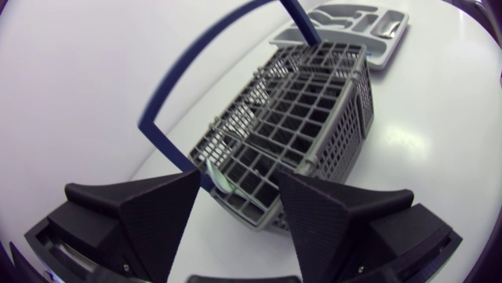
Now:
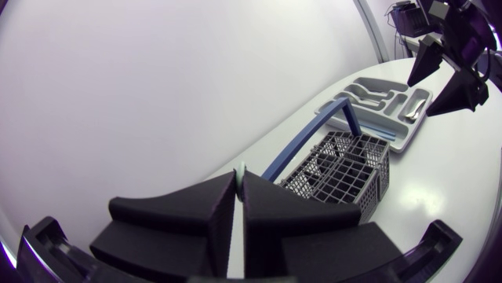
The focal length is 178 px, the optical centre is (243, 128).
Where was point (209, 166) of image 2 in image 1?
[164, 125]
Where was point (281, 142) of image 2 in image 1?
[235, 82]
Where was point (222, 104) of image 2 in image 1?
[166, 53]
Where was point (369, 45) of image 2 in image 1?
out of view
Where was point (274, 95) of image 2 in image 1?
[224, 35]
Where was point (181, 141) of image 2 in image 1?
[129, 104]
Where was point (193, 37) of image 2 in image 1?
out of view
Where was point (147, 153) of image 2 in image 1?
[98, 127]
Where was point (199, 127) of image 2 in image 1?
[145, 84]
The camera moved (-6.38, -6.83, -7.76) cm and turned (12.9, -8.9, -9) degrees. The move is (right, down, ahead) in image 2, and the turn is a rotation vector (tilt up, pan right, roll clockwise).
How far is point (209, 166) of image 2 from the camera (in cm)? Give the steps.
Match in image 1: (164, 125)
Lens distortion: too large to triangulate
Depth by eye ≈ 76.6 cm
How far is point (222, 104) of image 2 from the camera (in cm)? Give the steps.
Match in image 1: (166, 53)
Lens distortion: too large to triangulate
Depth by eye ≈ 72.8 cm
